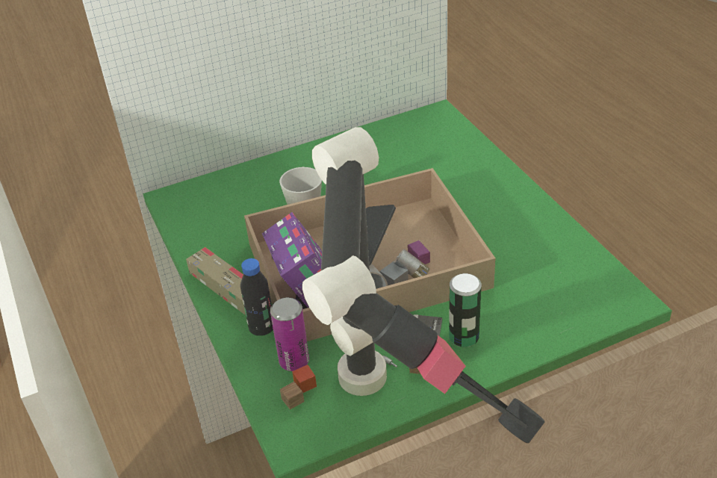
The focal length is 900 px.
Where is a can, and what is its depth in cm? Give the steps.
Pixel: (464, 310)
Edges: (450, 309), (479, 310)
Size in the image = sqrt((479 - 450)^2 + (310 - 309)^2) = 29 px
Real size ≈ 5.0 cm
Distance from the camera = focal length * real size / size in the image = 900 * 5.0 / 29 = 155.2 cm
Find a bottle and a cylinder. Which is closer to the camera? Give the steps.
Bottle: pixel (256, 298), depth ≈ 155.7 cm
Cylinder: pixel (525, 417), depth ≈ 112.4 cm
Compare the depths: 112.4 < 155.7
Answer: cylinder
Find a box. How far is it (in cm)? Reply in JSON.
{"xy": [293, 252], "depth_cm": 157.1}
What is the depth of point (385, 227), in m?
1.669
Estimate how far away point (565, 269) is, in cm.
170.2
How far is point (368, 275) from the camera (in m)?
1.095
